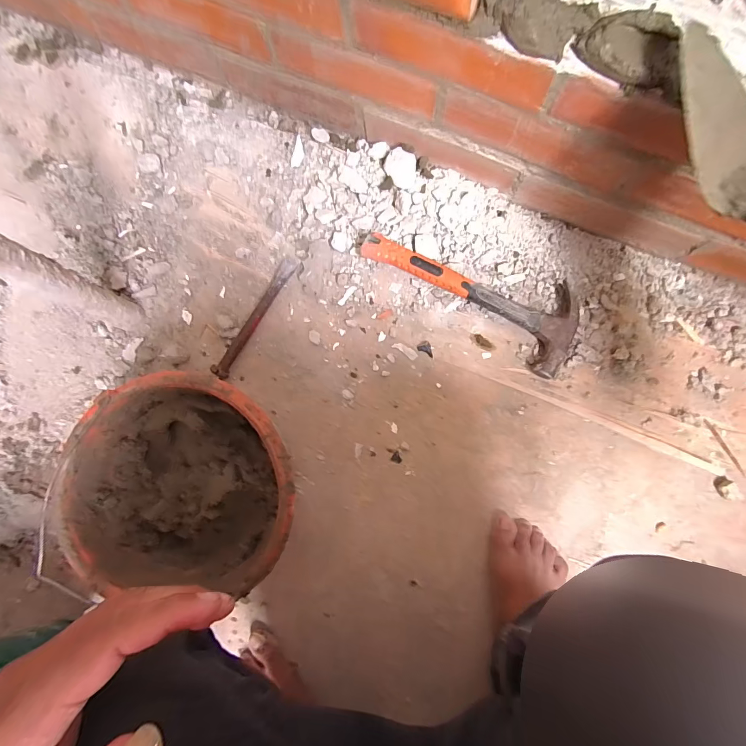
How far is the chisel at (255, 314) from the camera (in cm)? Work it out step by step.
Edges: (295, 259), (216, 376)
Physical span parallel to the image plane ≈ 21.0 cm
Span in the image = √((295 - 216)² + (376 - 259)²) = 141 px
Focal length ≈ 360 px
Depth = focal length · physical span / span in the image = 360 · 21.0 / 141 = 53.6 cm
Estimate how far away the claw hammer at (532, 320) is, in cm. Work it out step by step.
Edges: (367, 233), (562, 364)
Physical span parallel to the image plane ≈ 33.1 cm
Span in the image = √((562 - 367)² + (364 - 233)²) = 235 px
Depth = focal length · physical span / span in the image = 360 · 33.1 / 235 = 50.7 cm
